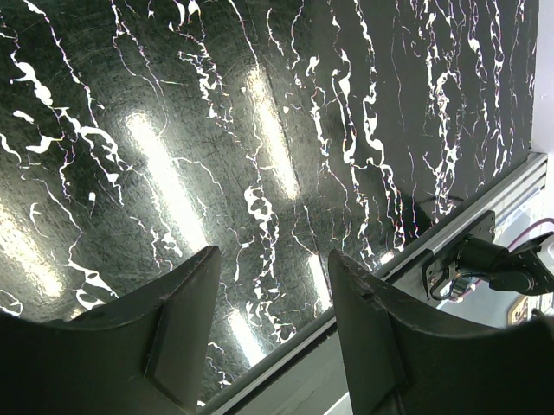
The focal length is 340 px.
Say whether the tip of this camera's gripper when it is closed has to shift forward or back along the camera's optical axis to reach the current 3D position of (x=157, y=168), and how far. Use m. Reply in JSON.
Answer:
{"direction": "forward", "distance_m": 0.129}

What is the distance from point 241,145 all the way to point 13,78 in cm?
17.0

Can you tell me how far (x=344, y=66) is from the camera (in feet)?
1.167

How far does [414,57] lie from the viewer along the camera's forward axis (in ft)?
1.339

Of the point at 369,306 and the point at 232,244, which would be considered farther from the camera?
the point at 232,244

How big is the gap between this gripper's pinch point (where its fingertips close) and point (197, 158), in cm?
17.4

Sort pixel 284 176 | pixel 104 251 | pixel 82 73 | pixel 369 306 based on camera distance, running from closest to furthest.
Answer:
pixel 369 306, pixel 82 73, pixel 104 251, pixel 284 176

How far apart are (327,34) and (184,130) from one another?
6.92 inches

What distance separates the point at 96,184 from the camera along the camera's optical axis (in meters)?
0.257

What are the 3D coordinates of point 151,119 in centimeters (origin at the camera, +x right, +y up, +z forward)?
(-10.1, 7.2, 26.7)

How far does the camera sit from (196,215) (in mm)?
308

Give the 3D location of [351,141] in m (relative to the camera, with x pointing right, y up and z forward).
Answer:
(0.083, 0.080, 0.387)

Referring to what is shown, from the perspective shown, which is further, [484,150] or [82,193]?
[484,150]

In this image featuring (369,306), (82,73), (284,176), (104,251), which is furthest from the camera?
(284,176)

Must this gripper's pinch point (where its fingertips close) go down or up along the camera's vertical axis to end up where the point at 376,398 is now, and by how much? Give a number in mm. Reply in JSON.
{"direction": "down", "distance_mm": 25}

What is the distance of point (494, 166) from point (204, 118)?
52.7cm

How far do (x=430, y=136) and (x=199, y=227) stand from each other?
1.124ft

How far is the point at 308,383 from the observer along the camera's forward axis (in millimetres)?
452

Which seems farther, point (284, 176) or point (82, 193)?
point (284, 176)

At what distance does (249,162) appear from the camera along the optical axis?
1.062ft

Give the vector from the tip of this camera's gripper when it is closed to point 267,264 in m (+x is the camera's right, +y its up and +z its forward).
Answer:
(-0.010, -0.039, 0.217)

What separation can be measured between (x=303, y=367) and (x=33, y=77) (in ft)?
1.359

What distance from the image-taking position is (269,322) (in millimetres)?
390

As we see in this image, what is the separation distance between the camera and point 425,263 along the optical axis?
523 mm

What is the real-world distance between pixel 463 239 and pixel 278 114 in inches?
16.29

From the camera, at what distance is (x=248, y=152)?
0.321m

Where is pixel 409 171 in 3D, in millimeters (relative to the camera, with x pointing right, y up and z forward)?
(177, 53, 457)
